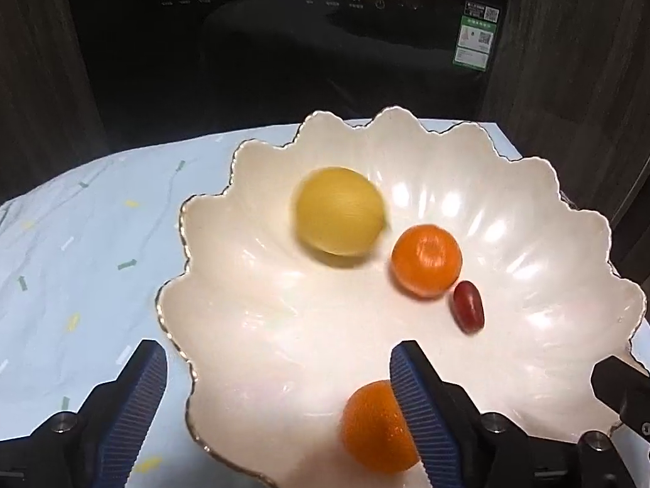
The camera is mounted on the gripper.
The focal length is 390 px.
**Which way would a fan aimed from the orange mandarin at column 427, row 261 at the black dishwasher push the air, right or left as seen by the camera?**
left

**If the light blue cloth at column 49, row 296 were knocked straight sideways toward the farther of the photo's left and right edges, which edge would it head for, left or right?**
right

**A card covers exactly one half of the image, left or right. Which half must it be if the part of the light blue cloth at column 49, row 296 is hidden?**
left

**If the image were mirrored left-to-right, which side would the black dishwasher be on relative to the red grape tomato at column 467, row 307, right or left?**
right

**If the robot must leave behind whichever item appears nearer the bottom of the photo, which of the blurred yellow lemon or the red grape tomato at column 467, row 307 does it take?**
the blurred yellow lemon

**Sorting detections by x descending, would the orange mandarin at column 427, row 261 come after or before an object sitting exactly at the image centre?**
before

